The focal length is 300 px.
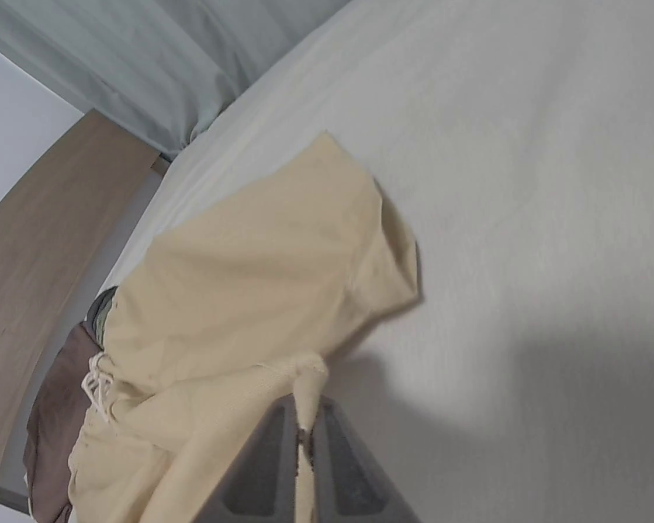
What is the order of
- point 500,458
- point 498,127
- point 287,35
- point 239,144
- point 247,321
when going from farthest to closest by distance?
1. point 287,35
2. point 239,144
3. point 247,321
4. point 498,127
5. point 500,458

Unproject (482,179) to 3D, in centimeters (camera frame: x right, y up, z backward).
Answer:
(7.8, 4.0, -13.9)

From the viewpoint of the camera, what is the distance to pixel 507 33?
0.582 ft

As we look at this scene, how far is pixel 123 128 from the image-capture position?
1120mm

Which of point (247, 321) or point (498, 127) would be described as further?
point (247, 321)

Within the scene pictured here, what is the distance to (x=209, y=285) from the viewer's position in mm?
231

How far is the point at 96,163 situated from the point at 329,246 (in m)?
1.310

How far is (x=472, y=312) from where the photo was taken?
113 mm

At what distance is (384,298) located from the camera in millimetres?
117

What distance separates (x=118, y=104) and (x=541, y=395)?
155.9cm

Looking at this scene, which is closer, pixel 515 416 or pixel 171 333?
pixel 515 416

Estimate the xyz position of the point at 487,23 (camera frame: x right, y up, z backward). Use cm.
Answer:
(14.4, 20.2, -20.1)

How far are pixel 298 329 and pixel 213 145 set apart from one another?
75.4 cm

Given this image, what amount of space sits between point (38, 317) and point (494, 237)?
1132 millimetres

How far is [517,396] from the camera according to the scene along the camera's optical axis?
0.087 meters

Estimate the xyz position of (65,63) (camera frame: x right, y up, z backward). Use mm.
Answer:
(-1108, 833, -847)

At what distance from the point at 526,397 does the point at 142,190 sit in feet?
4.665

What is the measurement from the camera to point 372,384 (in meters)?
0.127

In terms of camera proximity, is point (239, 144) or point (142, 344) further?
point (239, 144)

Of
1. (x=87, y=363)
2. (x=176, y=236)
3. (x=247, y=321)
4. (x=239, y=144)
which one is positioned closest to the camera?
(x=247, y=321)

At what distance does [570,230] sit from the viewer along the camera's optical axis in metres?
0.098

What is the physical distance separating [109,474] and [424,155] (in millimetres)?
392

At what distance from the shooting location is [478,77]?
0.579ft
